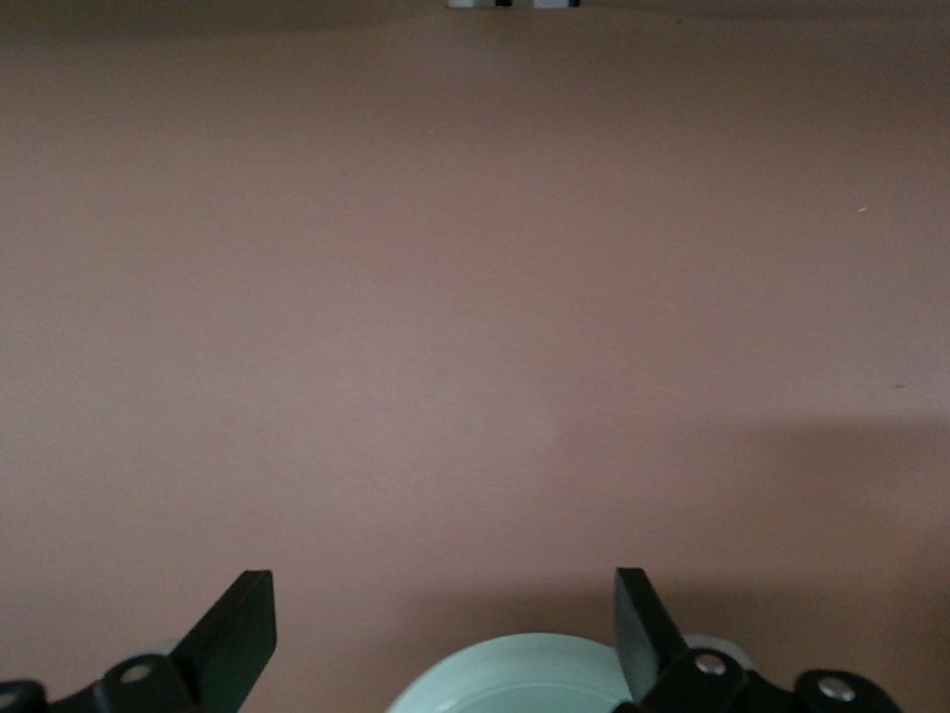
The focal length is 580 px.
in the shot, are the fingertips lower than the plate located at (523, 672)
No.
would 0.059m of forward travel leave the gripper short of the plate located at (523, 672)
Yes.
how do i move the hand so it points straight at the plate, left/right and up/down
Right 0.030m and down 0.082m.
